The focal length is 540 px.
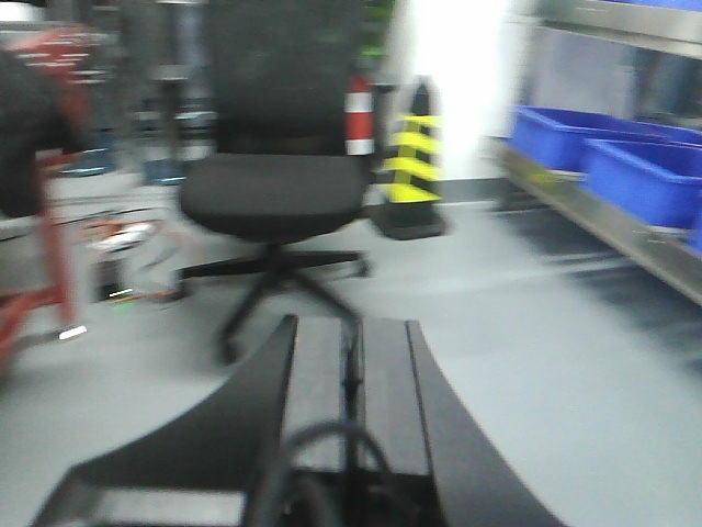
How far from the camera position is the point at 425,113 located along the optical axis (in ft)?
6.669

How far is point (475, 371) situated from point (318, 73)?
939mm

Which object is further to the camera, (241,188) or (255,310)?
(255,310)

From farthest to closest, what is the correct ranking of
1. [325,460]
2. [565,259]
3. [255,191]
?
[565,259], [255,191], [325,460]

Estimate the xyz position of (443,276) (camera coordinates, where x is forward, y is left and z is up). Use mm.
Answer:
(1887, -366, -133)

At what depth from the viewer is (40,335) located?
4.903 feet

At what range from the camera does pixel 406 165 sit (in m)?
2.081

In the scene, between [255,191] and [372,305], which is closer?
[255,191]

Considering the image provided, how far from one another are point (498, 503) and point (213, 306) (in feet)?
5.331

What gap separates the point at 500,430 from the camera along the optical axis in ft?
4.084

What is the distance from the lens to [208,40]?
1513 millimetres

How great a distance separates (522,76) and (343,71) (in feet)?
3.063

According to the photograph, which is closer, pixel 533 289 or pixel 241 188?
pixel 241 188

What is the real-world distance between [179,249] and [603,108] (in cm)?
184.4

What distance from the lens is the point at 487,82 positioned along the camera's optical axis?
7.318 ft

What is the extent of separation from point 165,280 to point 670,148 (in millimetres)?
1690

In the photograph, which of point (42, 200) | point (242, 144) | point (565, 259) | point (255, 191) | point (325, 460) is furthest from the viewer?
point (565, 259)

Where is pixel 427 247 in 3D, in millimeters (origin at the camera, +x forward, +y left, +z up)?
(2081, -341, -37)

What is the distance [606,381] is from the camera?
1421mm

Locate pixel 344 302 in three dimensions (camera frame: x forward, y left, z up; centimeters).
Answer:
(155.6, -1.8, -18.5)

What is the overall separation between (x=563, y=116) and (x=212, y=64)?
1363mm

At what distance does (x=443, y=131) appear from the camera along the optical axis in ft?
7.561

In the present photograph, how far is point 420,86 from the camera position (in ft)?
6.548
